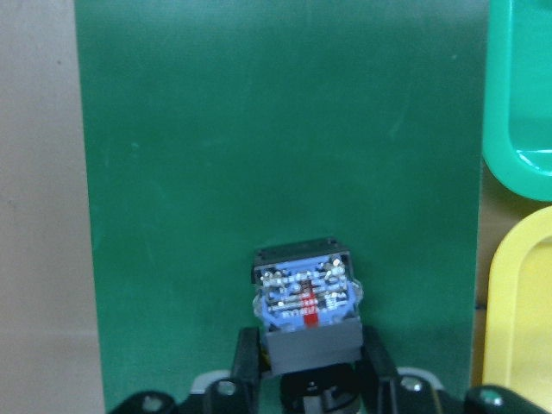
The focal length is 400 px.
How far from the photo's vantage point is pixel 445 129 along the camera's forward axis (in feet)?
0.481

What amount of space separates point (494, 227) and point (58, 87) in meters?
0.250

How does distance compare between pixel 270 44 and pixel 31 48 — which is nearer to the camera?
pixel 270 44

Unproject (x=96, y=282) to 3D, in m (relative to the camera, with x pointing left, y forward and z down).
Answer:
(0.071, 0.153, 0.030)

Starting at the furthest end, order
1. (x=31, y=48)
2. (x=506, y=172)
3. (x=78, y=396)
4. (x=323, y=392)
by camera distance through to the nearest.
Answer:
(x=78, y=396), (x=31, y=48), (x=506, y=172), (x=323, y=392)

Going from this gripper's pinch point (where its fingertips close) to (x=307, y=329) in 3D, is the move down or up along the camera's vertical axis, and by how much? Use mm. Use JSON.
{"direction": "up", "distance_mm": 19}

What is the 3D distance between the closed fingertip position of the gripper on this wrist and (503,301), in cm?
11.0

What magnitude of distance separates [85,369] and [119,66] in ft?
0.601

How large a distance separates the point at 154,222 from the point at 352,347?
8.4 centimetres

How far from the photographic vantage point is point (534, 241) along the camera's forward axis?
0.641 feet

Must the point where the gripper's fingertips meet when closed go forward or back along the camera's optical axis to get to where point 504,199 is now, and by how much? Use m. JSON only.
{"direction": "forward", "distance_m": 0.059}

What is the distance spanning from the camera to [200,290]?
15.4 centimetres

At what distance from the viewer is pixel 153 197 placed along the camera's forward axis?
0.149m

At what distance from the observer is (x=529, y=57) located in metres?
0.209

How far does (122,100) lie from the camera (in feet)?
0.473

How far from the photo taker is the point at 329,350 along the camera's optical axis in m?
0.132

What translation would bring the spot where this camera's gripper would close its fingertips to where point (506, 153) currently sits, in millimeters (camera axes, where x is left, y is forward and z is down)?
(-97, 30, -84)

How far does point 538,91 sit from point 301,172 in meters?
0.151

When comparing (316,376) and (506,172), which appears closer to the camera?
(316,376)

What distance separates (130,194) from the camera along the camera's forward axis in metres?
0.149

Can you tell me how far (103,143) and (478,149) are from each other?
5.44 inches

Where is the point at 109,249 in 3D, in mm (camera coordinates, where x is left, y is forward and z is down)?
(65, 152, 17)

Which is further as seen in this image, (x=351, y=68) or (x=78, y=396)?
(x=78, y=396)

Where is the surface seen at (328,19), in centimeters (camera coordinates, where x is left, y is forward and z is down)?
(-1.7, 14.1, -6.6)

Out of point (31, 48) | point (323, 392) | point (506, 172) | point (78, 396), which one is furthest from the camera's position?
point (78, 396)

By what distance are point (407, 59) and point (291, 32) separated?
0.043 metres

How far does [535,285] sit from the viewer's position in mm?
225
